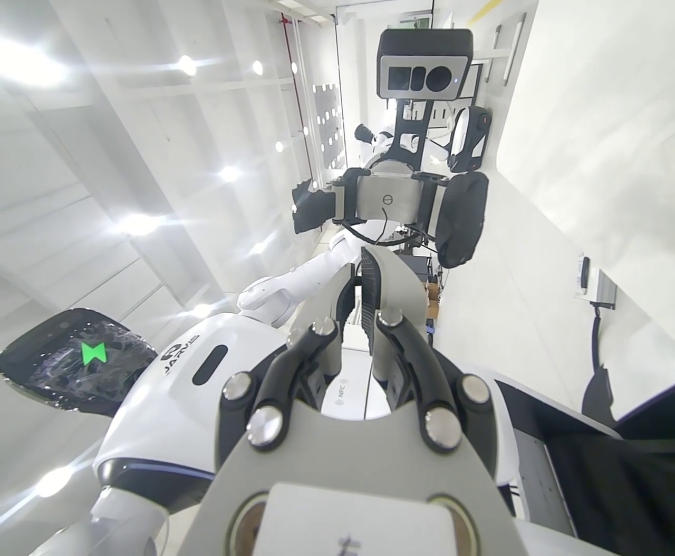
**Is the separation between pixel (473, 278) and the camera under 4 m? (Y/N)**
Y

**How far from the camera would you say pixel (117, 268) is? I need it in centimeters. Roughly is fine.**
373 cm

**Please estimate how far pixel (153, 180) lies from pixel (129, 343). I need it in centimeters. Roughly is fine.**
456 cm

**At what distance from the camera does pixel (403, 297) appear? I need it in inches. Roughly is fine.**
4 in

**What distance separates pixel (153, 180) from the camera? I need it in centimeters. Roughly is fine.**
380 cm

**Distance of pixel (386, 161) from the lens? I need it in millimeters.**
231 mm

